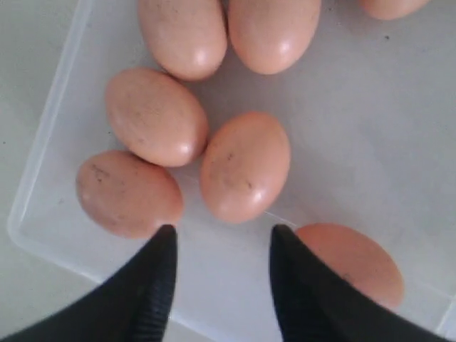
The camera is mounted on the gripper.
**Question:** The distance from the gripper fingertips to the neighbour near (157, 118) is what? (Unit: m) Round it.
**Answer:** 0.07 m.

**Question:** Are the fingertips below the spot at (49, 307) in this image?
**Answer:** No.

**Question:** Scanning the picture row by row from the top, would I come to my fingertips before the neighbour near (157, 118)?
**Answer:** No.

